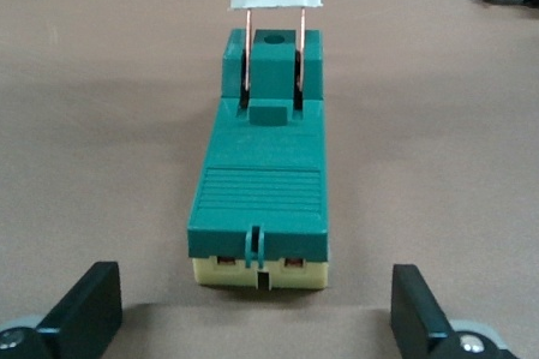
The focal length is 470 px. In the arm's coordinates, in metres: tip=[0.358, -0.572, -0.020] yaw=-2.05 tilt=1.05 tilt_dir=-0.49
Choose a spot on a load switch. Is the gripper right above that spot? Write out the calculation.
Load switch: pixel (258, 173)
Spot straight below the gripper: (255, 292)
Error right in the image ≈ 0.002 m
Error up in the image ≈ 0.020 m
Image right, in the arm's axes = (cos(yaw), sin(yaw)) = (cos(-2.05), sin(-2.05)) = (-0.461, -0.887)
Image up, in the arm's axes = (-sin(yaw), cos(yaw)) = (0.887, -0.461)
Move = error right × image right + error up × image up = 0.002 × (-0.461, -0.887) + 0.020 × (0.887, -0.461) = (0.017, -0.011) m
Target = tip + move = (0.358, -0.572) + (0.017, -0.011) = (0.375, -0.583) m
Distance to move = √(0.017² + (-0.011)²) = 0.02025 m
Lined up (within 0.02 m)? 0.02025 ≥ 0.02, so no
